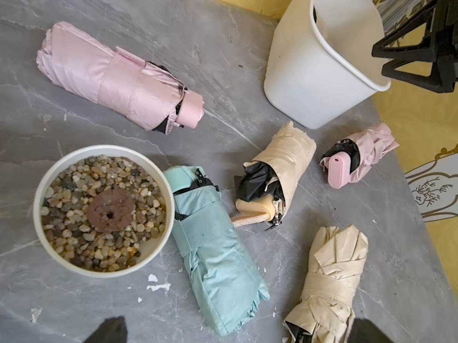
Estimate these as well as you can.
(1) Pushing the small pink umbrella at (356, 157) leftward: does that bring it nearer the image centre?
1. yes
2. no
Solution: 1.
(2) In OpenGL-style texture coordinates with v = 0 at the bottom of the image, which has the greater v, the small pink umbrella at (356, 157) or the long pink umbrella at (116, 75)?
1. the long pink umbrella
2. the small pink umbrella
Solution: 1.
(3) To get the long pink umbrella at (116, 75) closer to the gripper, should someone slide it left or right in the camera image?
1. left
2. right
Solution: 2.
(4) Suppose the planner mirrors the frame horizontally. Which side, right or left, holds the strapped beige umbrella at (331, 293)?
1. right
2. left
Solution: 2.
(5) After rotating the image 360 degrees, is the teal umbrella at (214, 258) on the right or left of the strapped beige umbrella at (331, 293)?
1. left
2. right
Solution: 1.
(6) In a y-up frame laid over the photo, is the y component of the offset vector from the strapped beige umbrella at (331, 293) toward the long pink umbrella at (116, 75) negative or positive?
1. positive
2. negative
Solution: 1.
